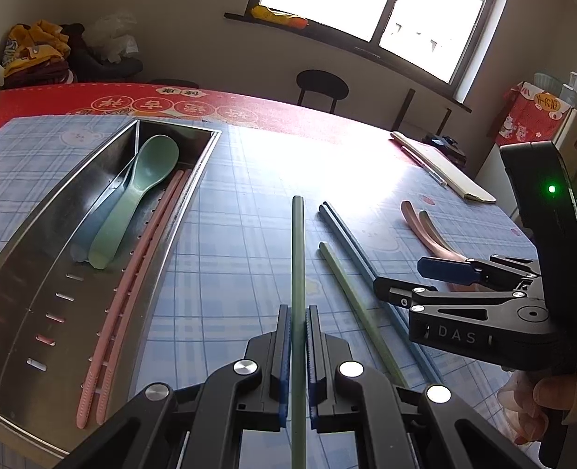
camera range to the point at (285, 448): 4.3 in
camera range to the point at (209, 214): 9.0 in
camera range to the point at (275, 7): 41.4 in
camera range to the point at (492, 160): 60.5 in
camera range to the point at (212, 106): 17.5 in
